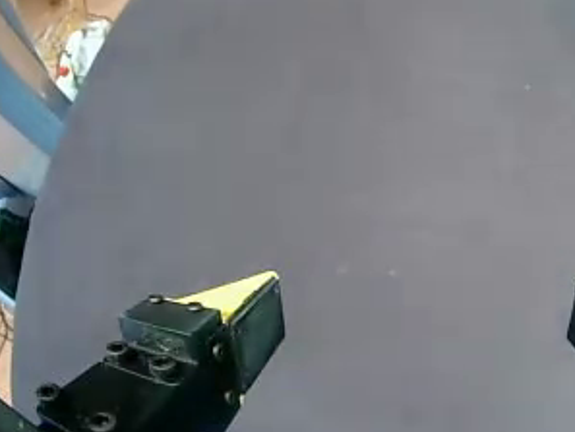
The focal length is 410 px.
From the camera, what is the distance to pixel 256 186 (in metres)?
0.369

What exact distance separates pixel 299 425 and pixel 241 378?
0.254m

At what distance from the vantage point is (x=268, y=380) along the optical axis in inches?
12.84

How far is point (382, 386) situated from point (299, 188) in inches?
7.18

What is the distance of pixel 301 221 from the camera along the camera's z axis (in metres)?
0.355

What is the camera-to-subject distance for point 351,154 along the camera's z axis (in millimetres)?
363

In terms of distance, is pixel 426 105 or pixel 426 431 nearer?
pixel 426 431

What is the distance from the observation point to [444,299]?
12.54 inches

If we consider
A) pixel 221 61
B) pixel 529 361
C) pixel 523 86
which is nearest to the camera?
pixel 529 361

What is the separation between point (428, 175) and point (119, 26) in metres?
0.415

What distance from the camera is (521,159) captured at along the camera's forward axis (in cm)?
33.6

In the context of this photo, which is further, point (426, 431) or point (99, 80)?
point (99, 80)

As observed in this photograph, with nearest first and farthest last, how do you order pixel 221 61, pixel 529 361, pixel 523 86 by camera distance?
pixel 529 361, pixel 523 86, pixel 221 61

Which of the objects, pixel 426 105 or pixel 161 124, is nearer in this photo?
pixel 426 105

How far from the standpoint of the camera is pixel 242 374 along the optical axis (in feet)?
0.324

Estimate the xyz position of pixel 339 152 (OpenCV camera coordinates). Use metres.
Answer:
(0.047, -0.058, 0.365)

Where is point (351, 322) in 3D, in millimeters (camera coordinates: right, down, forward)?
(48, 88, 327)

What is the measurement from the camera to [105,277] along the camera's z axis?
0.369m

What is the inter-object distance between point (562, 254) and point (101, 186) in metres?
0.450

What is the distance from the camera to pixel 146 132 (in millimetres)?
402

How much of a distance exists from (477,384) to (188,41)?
0.446 metres

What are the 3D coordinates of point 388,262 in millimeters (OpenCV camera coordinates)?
(82, 40, 334)

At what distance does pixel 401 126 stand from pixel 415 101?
32mm
